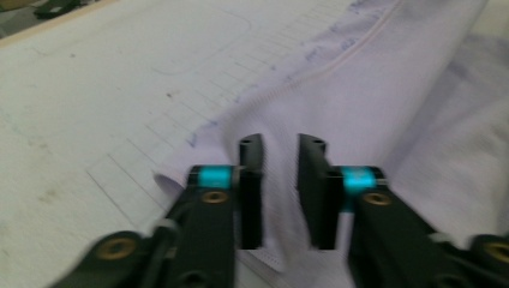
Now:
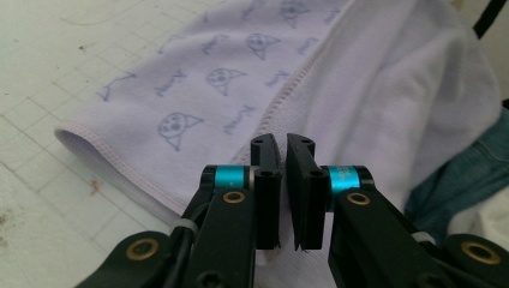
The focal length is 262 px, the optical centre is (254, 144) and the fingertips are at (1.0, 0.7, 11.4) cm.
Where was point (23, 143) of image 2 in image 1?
[125, 181]
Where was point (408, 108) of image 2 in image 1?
[489, 164]
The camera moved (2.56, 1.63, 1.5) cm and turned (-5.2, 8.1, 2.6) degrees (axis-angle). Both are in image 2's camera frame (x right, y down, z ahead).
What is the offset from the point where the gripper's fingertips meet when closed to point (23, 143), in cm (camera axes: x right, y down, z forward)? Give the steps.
Match in image 1: (125, 181)
Lens distortion: small
Without the rotation = (125, 181) rotated by (5.2, -8.1, -2.6) degrees = (78, 166)
Disparity in x = 78 - 23 = 55 px
Pixels from centre = 78 - 254 = -176 px
Depth = (focal length * move right - pixels from centre * move ahead) / disparity = (262 * 2.56 - (-176) * 1.5) / 55 = (670.72 - (-264)) / 55 = 934.72 / 55 = 17.0 cm
Right of the camera ~ -15.2 cm
Down from the camera ~ 0.0 cm
Offset = (right, down, depth) - fingertips = (-15.2, 0.0, 17.0) - (1.0, 0.7, 11.4) = (-16.2, -0.7, 5.6) cm
Is that point where the fingertips would close? no
